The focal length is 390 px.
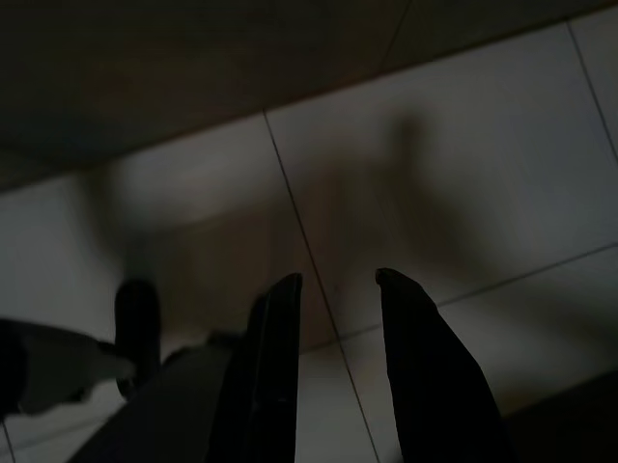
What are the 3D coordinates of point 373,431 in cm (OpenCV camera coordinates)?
(11.1, 35.0, 65.0)

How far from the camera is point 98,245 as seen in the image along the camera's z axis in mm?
676

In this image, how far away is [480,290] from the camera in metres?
0.684

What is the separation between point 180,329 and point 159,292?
7.3 centimetres

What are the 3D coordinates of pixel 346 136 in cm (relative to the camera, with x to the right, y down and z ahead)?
(6.8, -15.5, 68.4)

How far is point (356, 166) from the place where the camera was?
2.235 feet

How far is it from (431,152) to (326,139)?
0.188 metres

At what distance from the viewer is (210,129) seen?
68.7 cm

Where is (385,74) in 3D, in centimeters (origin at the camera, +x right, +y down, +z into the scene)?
(14.0, -26.8, 69.2)

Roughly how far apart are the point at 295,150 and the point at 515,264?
44.2 centimetres

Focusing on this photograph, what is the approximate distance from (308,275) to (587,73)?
652mm

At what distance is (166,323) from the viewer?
67.1cm

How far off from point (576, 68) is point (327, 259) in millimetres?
596

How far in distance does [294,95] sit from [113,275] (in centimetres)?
43.8

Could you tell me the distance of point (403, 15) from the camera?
1.640 feet

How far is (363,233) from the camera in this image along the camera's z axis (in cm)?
67.3

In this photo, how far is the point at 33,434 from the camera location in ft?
2.095

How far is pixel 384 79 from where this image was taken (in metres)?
0.695
